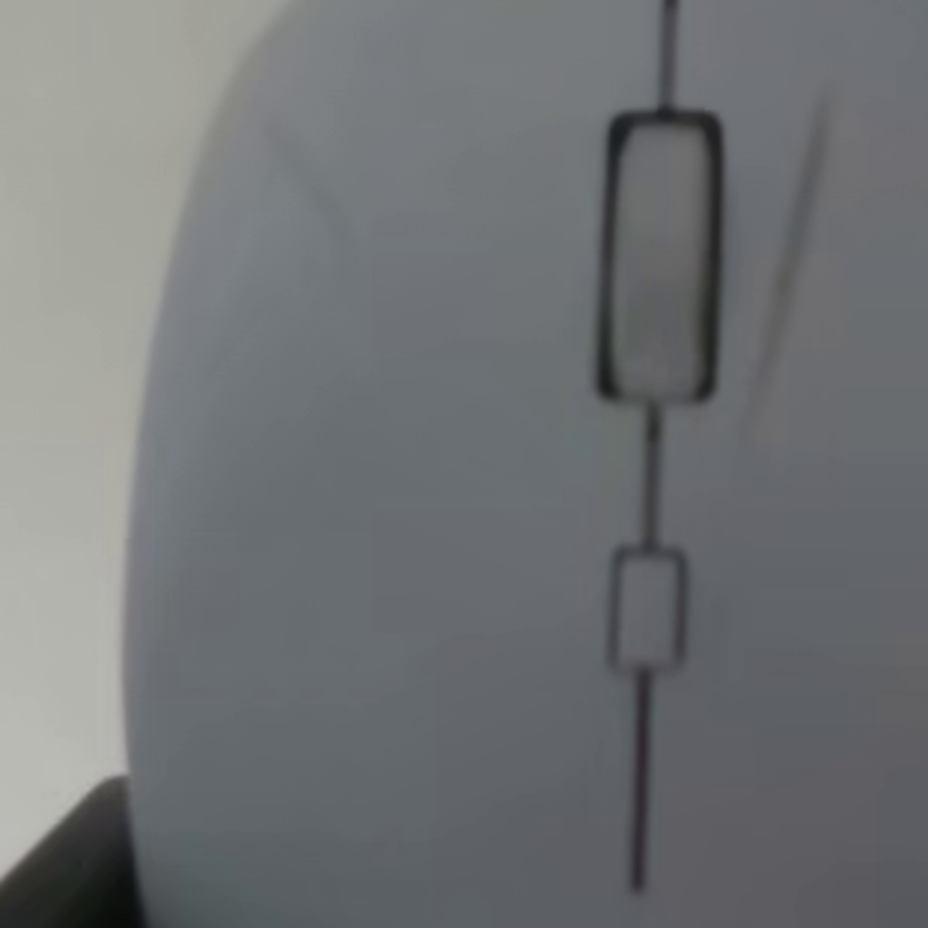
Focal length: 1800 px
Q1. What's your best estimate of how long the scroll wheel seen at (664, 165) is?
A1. 16 millimeters

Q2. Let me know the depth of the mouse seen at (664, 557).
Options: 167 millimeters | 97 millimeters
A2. 97 millimeters

